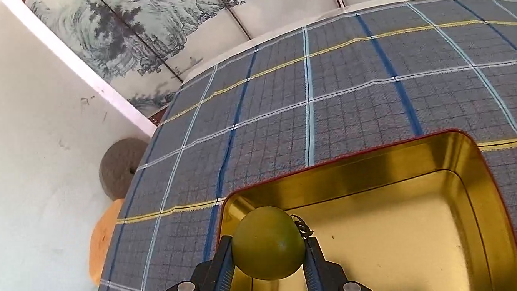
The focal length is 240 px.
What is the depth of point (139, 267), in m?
0.262
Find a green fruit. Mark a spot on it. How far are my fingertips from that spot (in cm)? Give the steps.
Where the fingertips would meet: at (266, 242), depth: about 13.1 cm
Green fruit: at (267, 240), depth: about 10.3 cm
Ahead = object depth - fingertip depth = 10.3 - 13.1 = -2.8 cm
Right of the fingertips: about 0.0 cm
Down from the fingertips: about -0.8 cm
Distance = sqrt(ahead^2 + right^2 + down^2) = sqrt((-2.8)^2 + 0.0^2 + (-0.8)^2) = 2.9 cm
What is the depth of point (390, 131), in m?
0.186
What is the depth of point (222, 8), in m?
0.827
